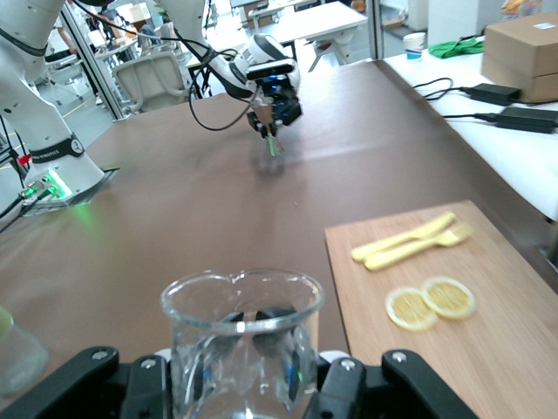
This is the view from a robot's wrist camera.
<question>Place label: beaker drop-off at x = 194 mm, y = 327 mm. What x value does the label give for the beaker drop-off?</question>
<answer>194 mm</answer>
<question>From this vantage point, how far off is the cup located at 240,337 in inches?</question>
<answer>4.5 inches.</answer>
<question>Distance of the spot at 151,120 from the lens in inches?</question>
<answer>55.5 inches.</answer>
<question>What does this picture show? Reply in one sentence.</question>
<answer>A gripper holds a clear glass beaker over a brown table, with a cutting board carrying lemon slices and yellow cutlery to the right and a white robot arm across the table.</answer>
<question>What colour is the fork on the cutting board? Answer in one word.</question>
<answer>Yellow</answer>
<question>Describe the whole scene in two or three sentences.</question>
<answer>A wrist or gripper camera looks over a brown table, with a clear glass beaker between black gripper fingers in the foreground. On the right, a wooden board holds two lemon slices, a yellow knife and a yellow fork, while a white robot arm stands at the far left. Behind are a white table with a cardboard box and black power adapters, plus chairs and desks in a bright room.</answer>
